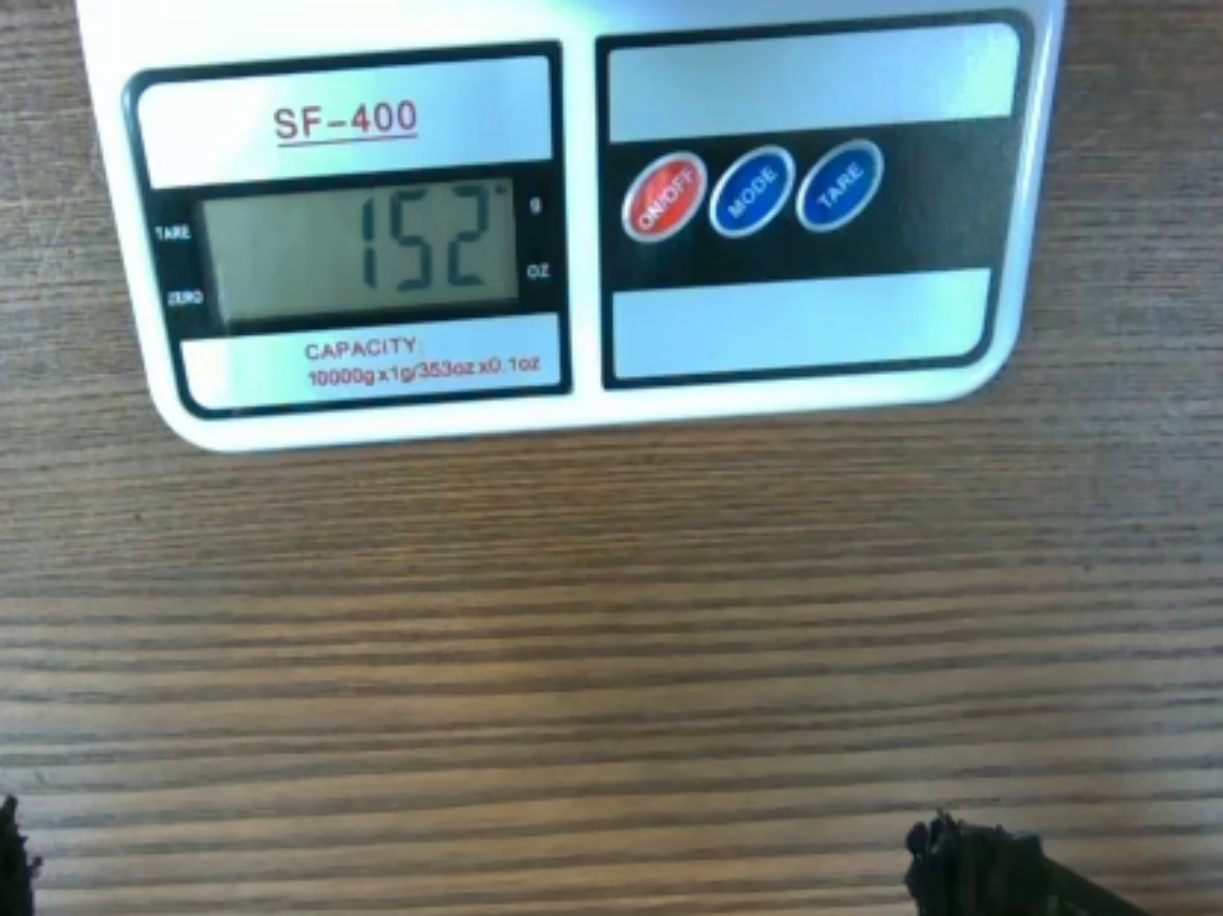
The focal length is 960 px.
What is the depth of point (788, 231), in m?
0.157
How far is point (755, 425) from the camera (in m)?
0.185
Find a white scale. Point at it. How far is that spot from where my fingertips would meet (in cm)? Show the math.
Where the fingertips would meet: at (486, 871), depth ≈ 9.5 cm
White scale: at (579, 207), depth ≈ 15.5 cm
Forward = object depth − fingertip depth = 15.5 − 9.5 = 6.0 cm
Right of the fingertips ≈ 1.4 cm
Down from the fingertips ≈ -8.6 cm
Distance = √(forward² + right² + down²) = √(6.0² + 1.4² + (-8.6)²) = 10.6 cm
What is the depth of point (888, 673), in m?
0.200
